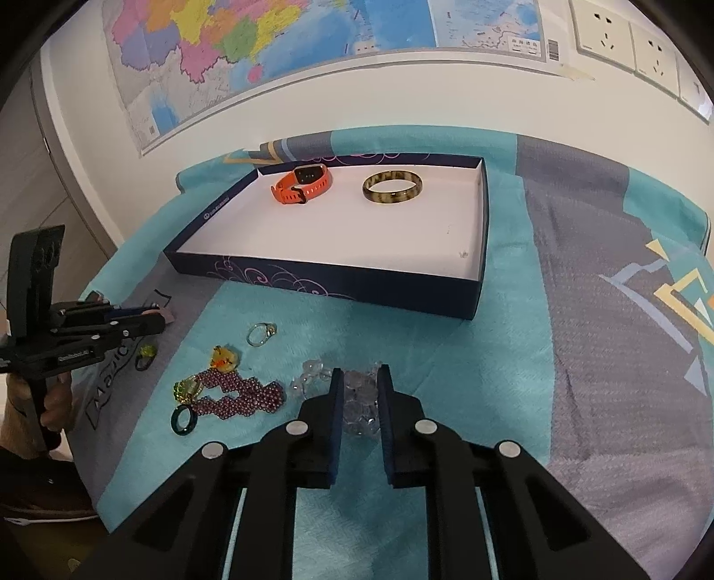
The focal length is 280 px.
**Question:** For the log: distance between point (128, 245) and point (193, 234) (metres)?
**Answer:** 0.278 m

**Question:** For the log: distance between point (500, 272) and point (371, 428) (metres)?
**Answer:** 0.132 m

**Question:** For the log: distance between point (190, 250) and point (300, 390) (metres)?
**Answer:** 0.227 m

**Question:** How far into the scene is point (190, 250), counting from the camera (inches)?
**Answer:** 10.3 in

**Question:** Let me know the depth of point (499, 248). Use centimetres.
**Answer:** 18.5 cm

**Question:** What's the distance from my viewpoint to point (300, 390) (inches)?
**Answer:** 5.6 in

